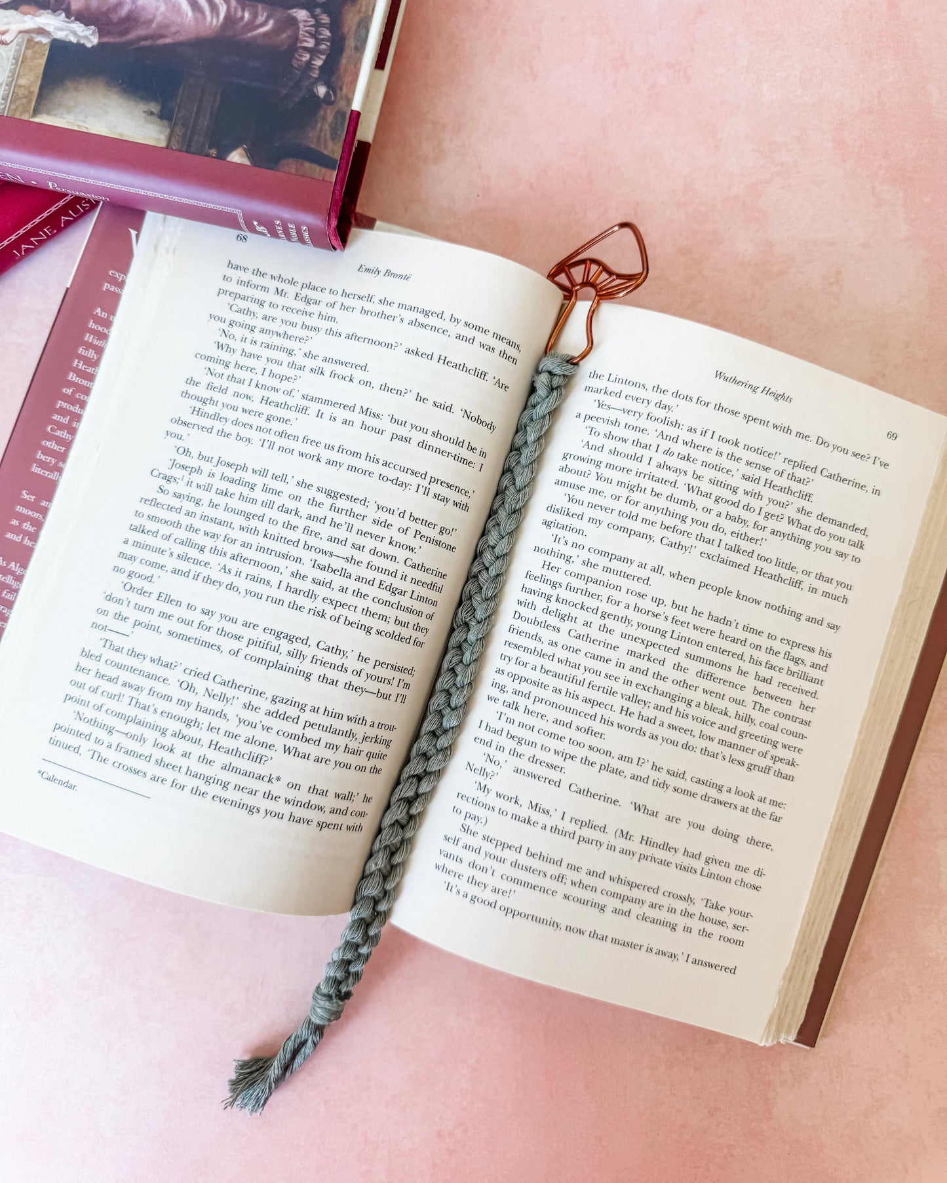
<question>how far is the copper wire mushroom bookmark at pixel [594, 280] from the braided grey cord at pixel [425, 750] in real life
Give it in centimeters. Digits only.</question>
<answer>13.8</answer>
<question>Say the depth of the braided grey cord. Give it in centimeters. Digits only.</question>
<answer>27.7</answer>
<question>Please estimate how far point [529, 38] lies from point [459, 753]. Give it in centimeters. Digits only.</question>
<answer>21.0</answer>
<question>From where this photo was taken, how far away is the copper wire mushroom bookmark? Give it in centimeters. Digits only.</question>
<answer>28.9</answer>
<question>How much distance lies between point [324, 473] and point [738, 622], point to point? Give it in centimeters. Digits only.</question>
<answer>11.6</answer>
<question>Could you estimate how far point [324, 473] is from the camera? Give it in centimeters. Digits only.</question>
<answer>27.2</answer>
<question>Tell me how far into the scene point [738, 622] sits, measured from the camera. Give it in centimeters. Digits only.</question>
<answer>27.4</answer>
